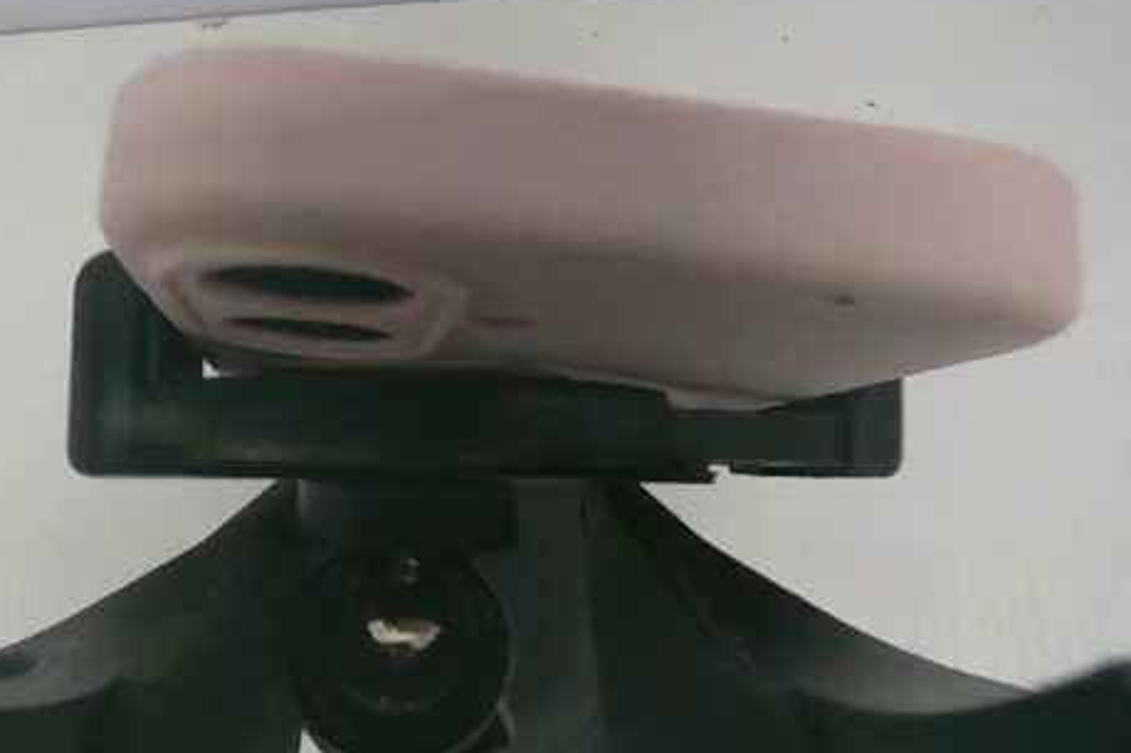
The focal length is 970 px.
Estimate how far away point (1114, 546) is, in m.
0.277
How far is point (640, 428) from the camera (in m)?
0.105
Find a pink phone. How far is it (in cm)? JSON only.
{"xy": [314, 206], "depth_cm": 5.9}
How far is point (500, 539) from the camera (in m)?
0.119
